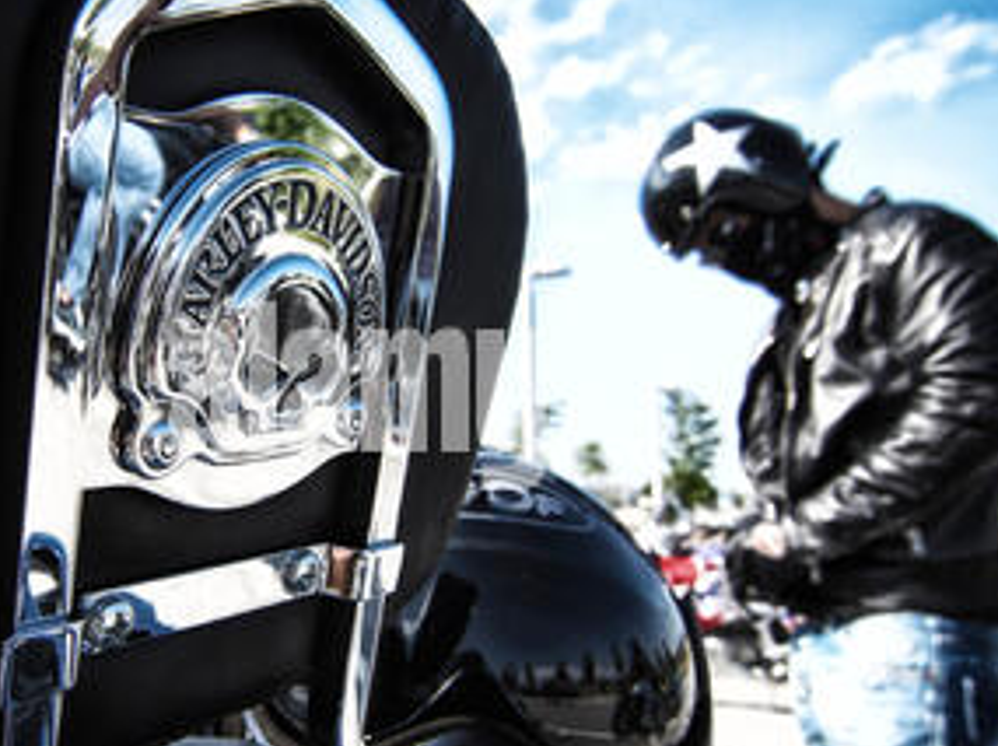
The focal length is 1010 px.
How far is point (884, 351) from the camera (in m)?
1.169
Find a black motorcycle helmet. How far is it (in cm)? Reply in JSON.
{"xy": [737, 197], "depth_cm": 136.9}
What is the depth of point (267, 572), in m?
0.513
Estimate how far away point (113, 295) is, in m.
0.428
